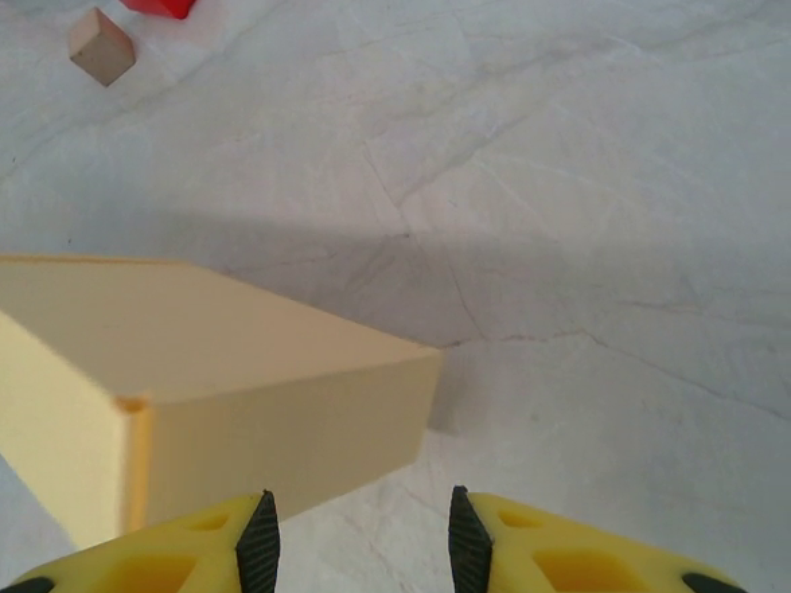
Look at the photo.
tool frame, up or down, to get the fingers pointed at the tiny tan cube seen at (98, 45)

Up.

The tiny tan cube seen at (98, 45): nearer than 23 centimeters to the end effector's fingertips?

No.

